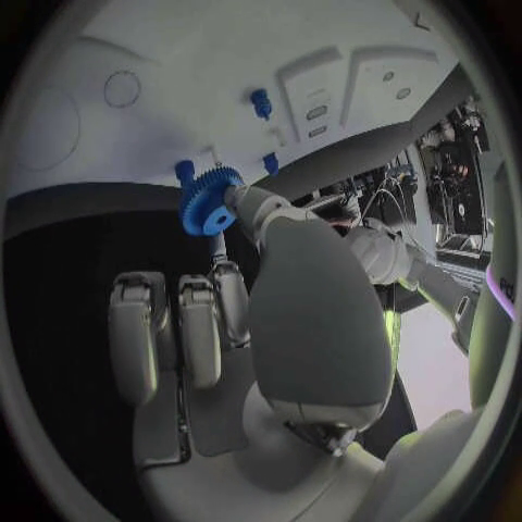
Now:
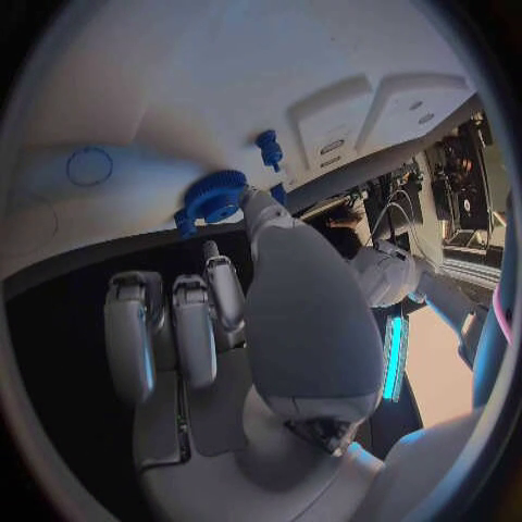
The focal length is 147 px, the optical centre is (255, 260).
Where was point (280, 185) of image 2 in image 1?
[272, 154]
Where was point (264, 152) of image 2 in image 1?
[257, 105]
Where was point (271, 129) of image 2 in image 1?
[263, 88]
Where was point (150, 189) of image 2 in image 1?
[162, 129]
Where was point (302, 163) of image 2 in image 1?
[292, 130]
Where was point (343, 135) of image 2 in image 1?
[325, 100]
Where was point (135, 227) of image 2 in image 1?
[140, 174]
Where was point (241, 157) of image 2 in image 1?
[239, 112]
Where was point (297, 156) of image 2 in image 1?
[286, 120]
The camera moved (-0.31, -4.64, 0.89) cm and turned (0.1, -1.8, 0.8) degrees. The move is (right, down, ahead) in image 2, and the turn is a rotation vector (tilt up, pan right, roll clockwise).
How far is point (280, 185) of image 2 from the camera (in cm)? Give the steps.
Same point in image 1: (272, 154)
Lens distortion: too large to triangulate
Depth by eye ≈ 19.3 cm
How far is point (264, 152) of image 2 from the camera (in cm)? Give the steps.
Same point in image 1: (257, 105)
Lens distortion: too large to triangulate
Depth by eye ≈ 8.6 cm
